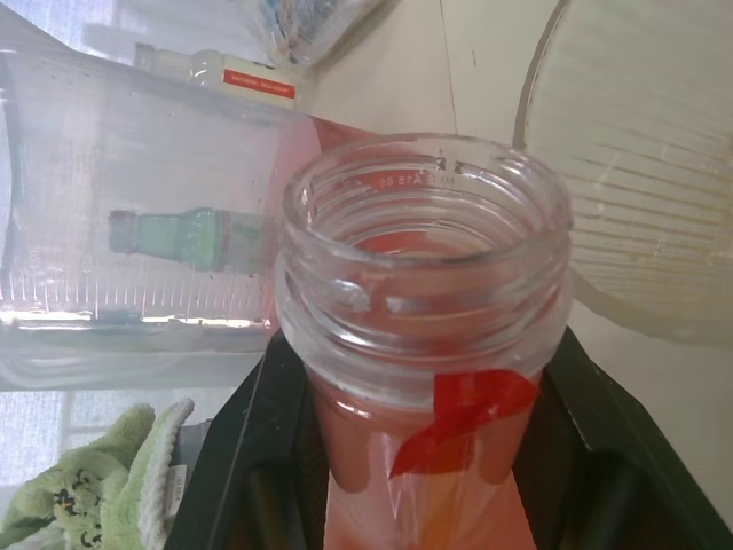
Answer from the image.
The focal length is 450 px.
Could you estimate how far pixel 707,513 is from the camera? approximately 5.4 centimetres
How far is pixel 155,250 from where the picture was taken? approximately 21.4 centimetres
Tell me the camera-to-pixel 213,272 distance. approximately 22.6 centimetres
